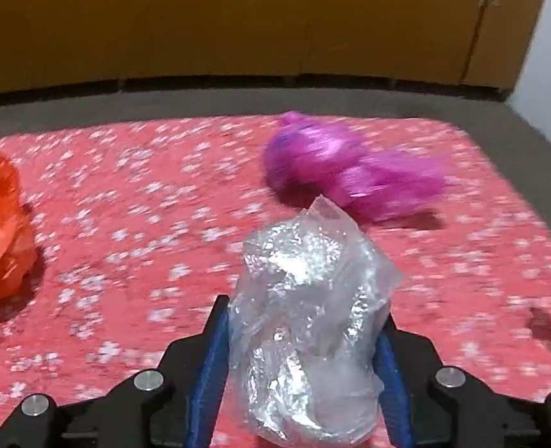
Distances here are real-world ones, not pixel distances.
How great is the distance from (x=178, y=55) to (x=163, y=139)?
3.989 feet

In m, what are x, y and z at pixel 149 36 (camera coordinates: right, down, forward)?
(-0.485, -0.695, 1.300)

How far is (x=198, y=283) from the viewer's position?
232 mm

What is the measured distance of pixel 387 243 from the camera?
0.269 metres

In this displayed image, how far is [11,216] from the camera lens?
0.201 meters

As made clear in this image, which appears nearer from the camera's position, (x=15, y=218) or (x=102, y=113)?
(x=15, y=218)

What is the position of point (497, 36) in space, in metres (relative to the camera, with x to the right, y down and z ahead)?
(1.018, -0.863, 1.450)

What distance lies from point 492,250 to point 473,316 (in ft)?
0.236

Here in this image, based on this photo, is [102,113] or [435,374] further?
[102,113]

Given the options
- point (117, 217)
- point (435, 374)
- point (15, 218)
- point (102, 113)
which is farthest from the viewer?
point (102, 113)

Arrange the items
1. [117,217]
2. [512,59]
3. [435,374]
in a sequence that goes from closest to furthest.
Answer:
[435,374] → [117,217] → [512,59]

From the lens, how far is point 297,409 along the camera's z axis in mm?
89

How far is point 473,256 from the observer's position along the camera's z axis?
26.4cm

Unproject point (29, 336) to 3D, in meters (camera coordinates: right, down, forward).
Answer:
(-0.144, 0.066, 0.189)

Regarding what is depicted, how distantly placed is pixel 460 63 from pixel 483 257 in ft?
5.419

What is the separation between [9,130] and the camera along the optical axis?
1.221 meters

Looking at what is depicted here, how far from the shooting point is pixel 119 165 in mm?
308

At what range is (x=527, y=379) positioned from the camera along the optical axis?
190 millimetres

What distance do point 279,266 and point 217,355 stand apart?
0.093ft

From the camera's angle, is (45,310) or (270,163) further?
(270,163)

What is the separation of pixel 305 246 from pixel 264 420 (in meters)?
0.048

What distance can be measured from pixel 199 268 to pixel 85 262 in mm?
77

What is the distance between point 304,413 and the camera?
8.8 centimetres
